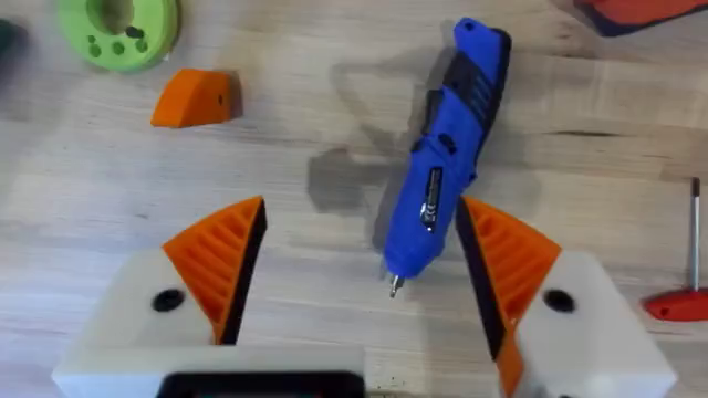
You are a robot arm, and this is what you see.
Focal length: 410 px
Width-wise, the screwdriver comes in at 51 mm.
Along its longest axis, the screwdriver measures 199 mm.
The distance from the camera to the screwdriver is 305 mm.
